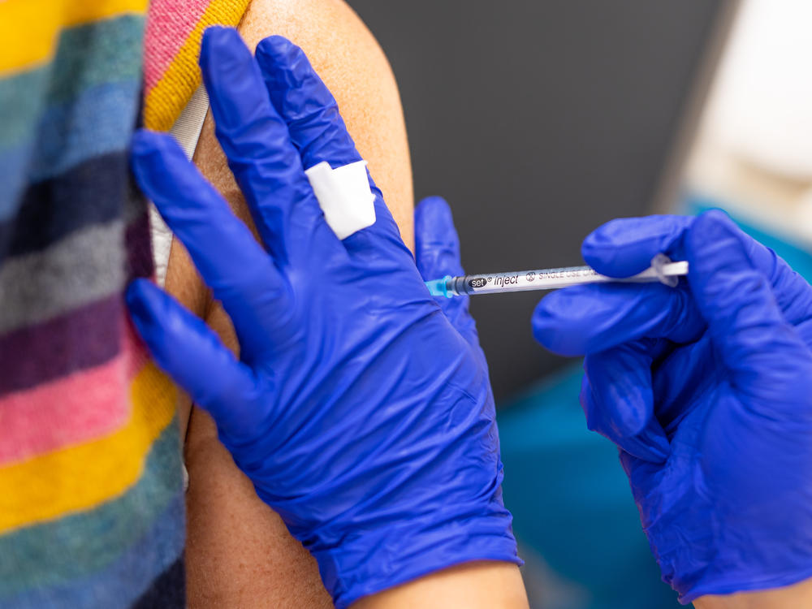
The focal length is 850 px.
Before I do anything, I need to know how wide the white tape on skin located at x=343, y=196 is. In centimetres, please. About 1.8 centimetres.
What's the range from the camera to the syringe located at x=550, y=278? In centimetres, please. About 29.1 centimetres.
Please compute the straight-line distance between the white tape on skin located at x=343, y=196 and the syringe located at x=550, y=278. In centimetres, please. About 7.5 centimetres.
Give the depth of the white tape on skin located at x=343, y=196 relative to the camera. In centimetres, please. About 28.2 centimetres.
